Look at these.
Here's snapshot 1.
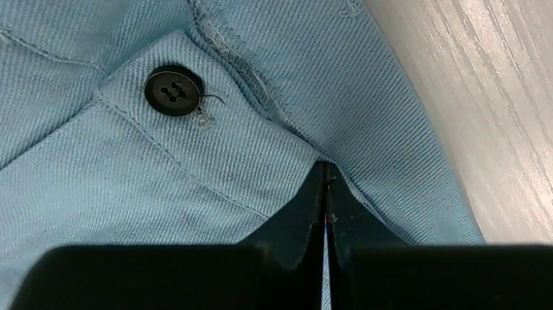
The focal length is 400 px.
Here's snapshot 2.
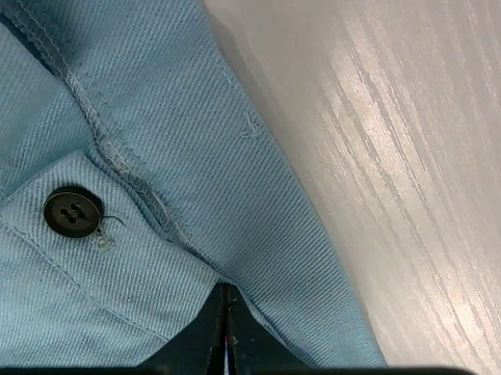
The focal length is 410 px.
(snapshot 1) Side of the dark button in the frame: left.
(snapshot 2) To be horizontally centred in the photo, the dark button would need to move right.
